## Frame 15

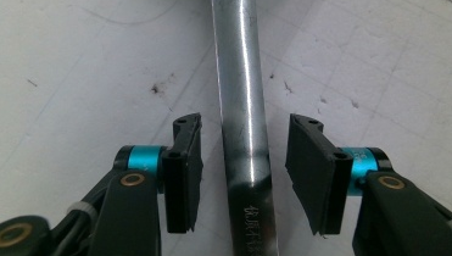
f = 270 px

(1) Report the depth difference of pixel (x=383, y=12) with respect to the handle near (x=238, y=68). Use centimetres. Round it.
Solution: around 3 cm
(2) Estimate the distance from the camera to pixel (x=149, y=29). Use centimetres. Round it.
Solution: around 12 cm
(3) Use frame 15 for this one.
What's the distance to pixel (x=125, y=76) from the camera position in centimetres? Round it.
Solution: around 12 cm
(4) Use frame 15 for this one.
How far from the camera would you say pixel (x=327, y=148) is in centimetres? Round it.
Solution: around 7 cm
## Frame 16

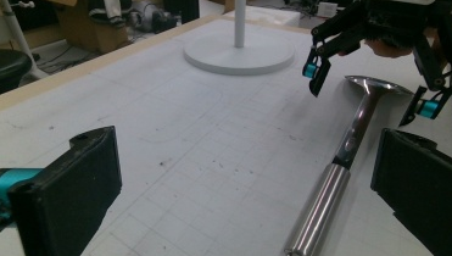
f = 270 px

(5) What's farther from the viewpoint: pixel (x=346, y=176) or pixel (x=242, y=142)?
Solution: pixel (x=242, y=142)
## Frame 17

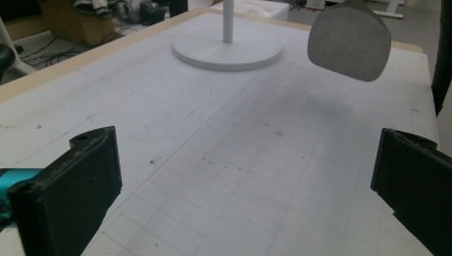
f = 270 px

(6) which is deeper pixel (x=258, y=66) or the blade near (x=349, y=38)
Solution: pixel (x=258, y=66)
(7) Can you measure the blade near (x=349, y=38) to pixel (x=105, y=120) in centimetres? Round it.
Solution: around 30 cm
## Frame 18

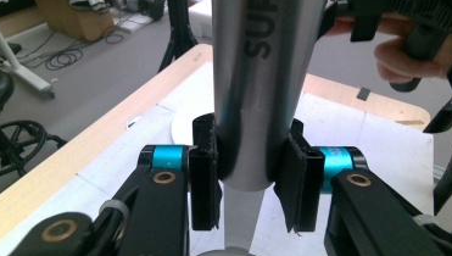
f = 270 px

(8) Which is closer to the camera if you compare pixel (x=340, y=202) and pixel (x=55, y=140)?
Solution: pixel (x=340, y=202)
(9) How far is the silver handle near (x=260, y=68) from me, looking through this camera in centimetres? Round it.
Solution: around 7 cm
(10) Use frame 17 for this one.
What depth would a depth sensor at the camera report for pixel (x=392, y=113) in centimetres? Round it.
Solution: around 35 cm
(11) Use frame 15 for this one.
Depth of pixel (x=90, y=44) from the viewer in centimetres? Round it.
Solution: around 12 cm
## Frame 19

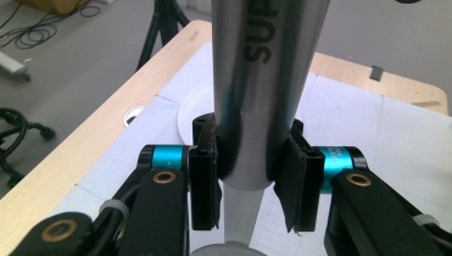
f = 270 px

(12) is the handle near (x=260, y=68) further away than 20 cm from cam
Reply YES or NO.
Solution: NO
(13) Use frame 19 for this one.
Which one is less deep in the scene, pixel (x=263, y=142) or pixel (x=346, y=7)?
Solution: pixel (x=263, y=142)
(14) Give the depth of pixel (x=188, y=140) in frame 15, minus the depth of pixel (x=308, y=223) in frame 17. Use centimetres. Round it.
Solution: -14 cm
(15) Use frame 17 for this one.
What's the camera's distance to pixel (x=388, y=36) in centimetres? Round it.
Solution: around 27 cm
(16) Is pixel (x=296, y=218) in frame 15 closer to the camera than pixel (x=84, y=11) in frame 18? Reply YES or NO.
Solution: YES
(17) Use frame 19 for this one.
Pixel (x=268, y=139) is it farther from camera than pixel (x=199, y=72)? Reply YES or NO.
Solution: NO
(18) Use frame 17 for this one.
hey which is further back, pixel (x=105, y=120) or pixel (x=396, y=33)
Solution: pixel (x=396, y=33)
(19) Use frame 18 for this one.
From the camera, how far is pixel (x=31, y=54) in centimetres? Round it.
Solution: around 190 cm
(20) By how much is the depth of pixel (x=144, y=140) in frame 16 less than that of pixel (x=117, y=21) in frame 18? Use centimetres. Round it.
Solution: 189 cm
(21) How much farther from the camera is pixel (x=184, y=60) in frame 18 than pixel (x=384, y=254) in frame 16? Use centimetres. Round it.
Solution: 50 cm
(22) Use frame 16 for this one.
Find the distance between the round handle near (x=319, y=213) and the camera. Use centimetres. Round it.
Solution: around 21 cm
